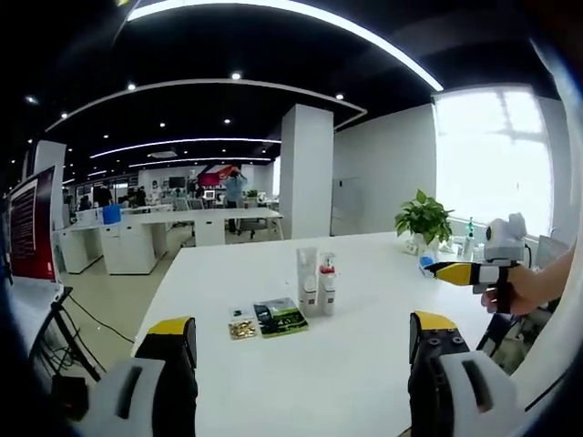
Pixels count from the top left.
more remote of the small gold sachet seen at [242, 328] and the potted plant seen at [424, 221] ... potted plant
more remote of the flat dark green packet seen at [279, 318] and the white table seen at [364, 364] ... flat dark green packet
more remote of pixel [358, 75] and pixel [307, 172] ... pixel [307, 172]
more remote of pixel [384, 294] and pixel [328, 145] ... pixel [328, 145]
more remote of pixel [173, 165] and pixel [255, 390] ... pixel [173, 165]
